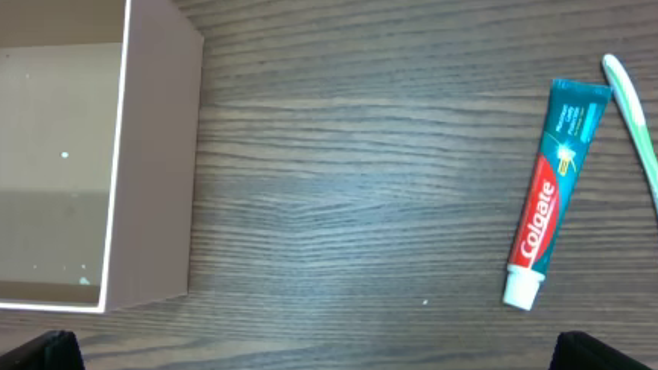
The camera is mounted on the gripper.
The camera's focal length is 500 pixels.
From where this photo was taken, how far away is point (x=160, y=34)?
Around 28.9 cm.
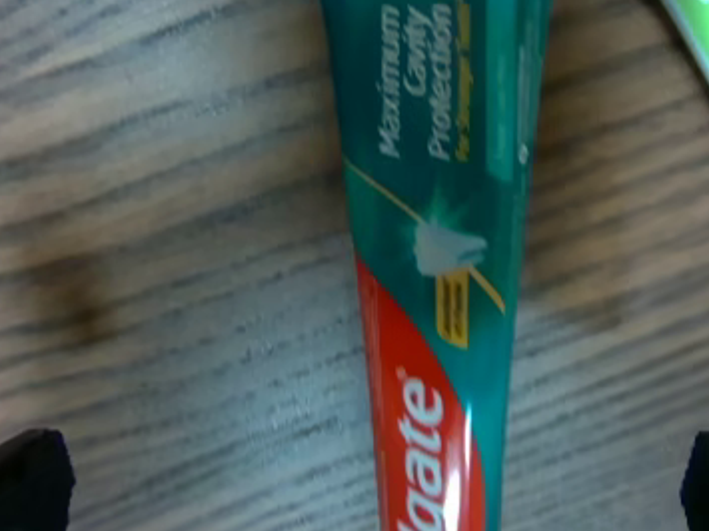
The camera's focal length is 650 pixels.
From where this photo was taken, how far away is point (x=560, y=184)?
Around 10.4 cm.
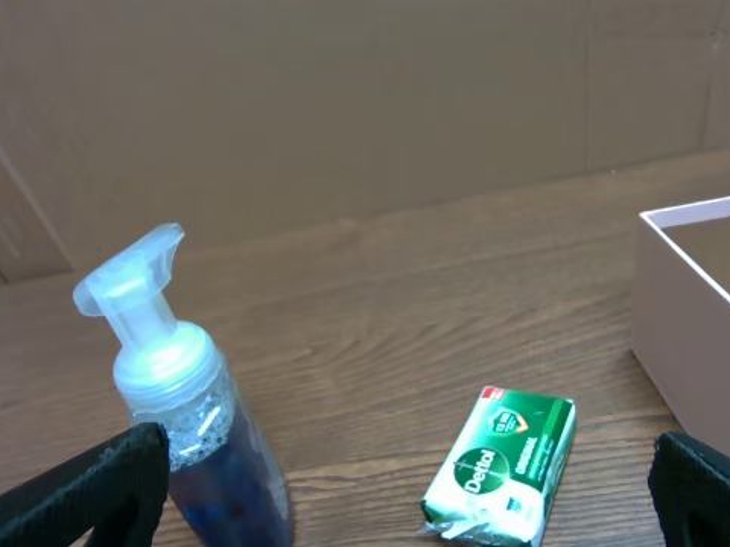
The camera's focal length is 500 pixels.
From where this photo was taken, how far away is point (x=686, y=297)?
Around 22.3 cm.
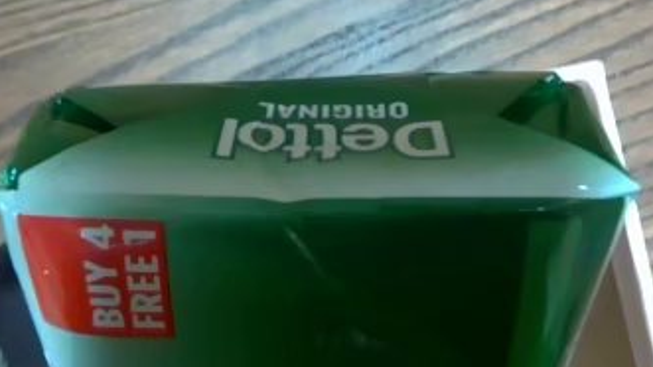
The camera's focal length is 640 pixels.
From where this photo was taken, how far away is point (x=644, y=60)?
Around 22.4 cm.
